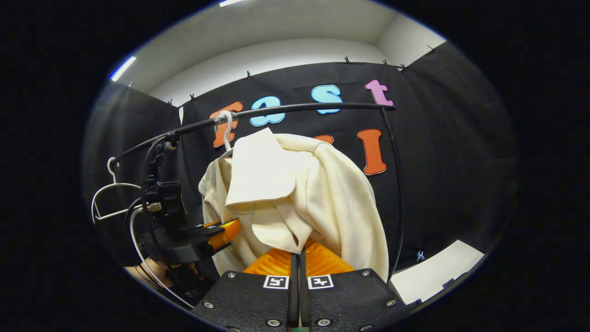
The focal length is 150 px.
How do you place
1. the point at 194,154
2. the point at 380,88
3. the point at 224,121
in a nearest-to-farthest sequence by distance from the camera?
1. the point at 224,121
2. the point at 380,88
3. the point at 194,154

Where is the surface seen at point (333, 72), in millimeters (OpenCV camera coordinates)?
(275, -811, 834)

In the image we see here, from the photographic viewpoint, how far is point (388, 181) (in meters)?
0.823

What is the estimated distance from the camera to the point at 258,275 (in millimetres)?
69

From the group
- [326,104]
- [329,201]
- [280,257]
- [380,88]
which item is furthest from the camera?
[380,88]

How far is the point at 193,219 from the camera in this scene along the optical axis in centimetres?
84.9

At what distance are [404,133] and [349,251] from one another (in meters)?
1.035

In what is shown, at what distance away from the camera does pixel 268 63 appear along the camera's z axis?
90.1 cm

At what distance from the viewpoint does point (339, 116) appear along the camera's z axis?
0.840 m

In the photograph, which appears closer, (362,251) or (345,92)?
(362,251)

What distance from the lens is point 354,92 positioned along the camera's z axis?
820 mm

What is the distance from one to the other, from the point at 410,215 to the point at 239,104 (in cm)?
158.9

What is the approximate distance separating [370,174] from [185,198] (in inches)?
51.55

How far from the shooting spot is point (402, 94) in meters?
0.761

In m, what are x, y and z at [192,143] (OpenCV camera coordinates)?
(-0.835, -0.239, 0.964)

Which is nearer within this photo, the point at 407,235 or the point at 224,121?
the point at 224,121

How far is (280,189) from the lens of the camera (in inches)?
5.48

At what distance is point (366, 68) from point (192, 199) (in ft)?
5.870

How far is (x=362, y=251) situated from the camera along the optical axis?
118mm

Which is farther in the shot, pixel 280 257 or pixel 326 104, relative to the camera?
pixel 326 104

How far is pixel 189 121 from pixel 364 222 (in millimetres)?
1388

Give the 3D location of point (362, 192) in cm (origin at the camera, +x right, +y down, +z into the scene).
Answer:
(6.9, 2.8, 13.8)

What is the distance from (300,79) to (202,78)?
958 millimetres
